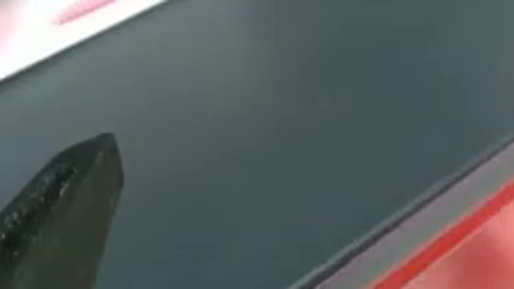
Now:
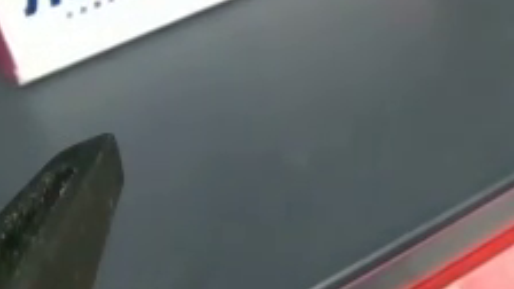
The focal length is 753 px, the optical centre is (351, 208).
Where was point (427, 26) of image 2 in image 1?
[225, 98]
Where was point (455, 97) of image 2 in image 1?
[246, 187]
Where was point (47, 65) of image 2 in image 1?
out of view
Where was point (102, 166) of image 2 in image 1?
on the gripper
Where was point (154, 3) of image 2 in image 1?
out of view
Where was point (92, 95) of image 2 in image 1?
out of view
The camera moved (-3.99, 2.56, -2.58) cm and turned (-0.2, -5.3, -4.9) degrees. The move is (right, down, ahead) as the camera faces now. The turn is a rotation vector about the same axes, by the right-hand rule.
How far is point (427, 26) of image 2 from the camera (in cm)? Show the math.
Match in image 1: (225, 98)
Lens distortion: small
Without the rotation = (225, 98) rotated by (0.2, 5.3, 4.9) degrees = (305, 89)
Parallax in x = 305 − 427 = -122 px
Pixels from centre = 305 − 351 = -46 px
Depth = (focal length × move right − pixels from centre × move ahead) ÷ parallax = (753 × (-3.99) − (-46) × (-2.58)) ÷ (-122) = (-3004.47 − 118.68) ÷ (-122) = -3123.15 ÷ (-122) = 25.6 cm
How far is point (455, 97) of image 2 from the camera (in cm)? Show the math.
Match in image 1: (246, 187)
Lens distortion: small
Without the rotation = (246, 187) rotated by (0.2, 5.3, 4.9) degrees = (318, 179)
Parallax in x = 318 − 455 = -137 px
Pixels from centre = 318 − 351 = -33 px
Depth = (focal length × move right − pixels from centre × move ahead) ÷ parallax = (753 × (-3.99) − (-33) × (-2.58)) ÷ (-137) = (-3004.47 − 85.14) ÷ (-137) = -3089.61 ÷ (-137) = 22.6 cm
